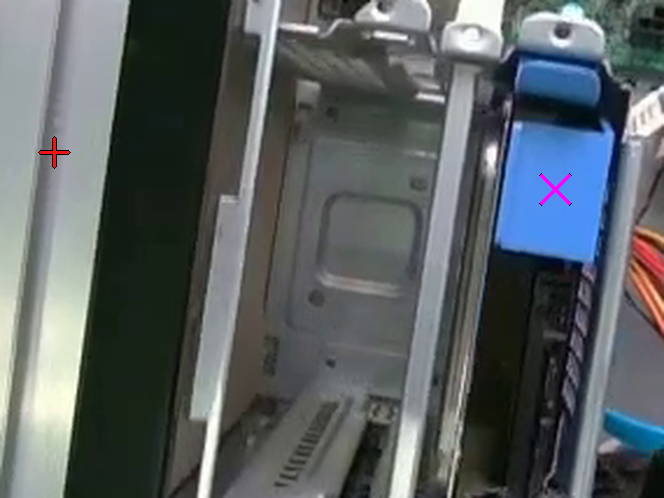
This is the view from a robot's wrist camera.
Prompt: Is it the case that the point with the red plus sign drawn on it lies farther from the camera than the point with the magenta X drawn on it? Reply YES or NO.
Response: YES

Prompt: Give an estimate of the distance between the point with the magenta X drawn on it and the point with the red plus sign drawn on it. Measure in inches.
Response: 9.3in

